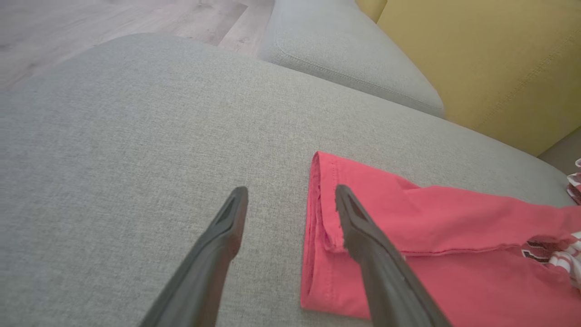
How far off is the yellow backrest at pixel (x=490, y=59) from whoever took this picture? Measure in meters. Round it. 0.58
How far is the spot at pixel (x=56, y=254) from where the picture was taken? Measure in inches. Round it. 5
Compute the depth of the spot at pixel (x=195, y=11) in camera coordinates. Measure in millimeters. 1489
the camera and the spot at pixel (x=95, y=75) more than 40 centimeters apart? nope
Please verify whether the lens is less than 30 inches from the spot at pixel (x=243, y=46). nope
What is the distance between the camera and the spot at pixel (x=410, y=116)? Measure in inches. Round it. 15
